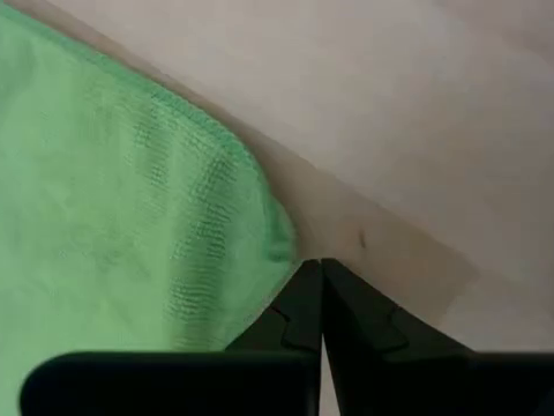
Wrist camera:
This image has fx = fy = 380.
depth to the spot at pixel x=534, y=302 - 90 mm.
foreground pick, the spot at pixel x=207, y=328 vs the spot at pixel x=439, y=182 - The spot at pixel x=439, y=182.
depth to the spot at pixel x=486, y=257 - 92 mm.
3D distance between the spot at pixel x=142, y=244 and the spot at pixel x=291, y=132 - 72 mm.
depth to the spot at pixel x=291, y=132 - 107 mm.
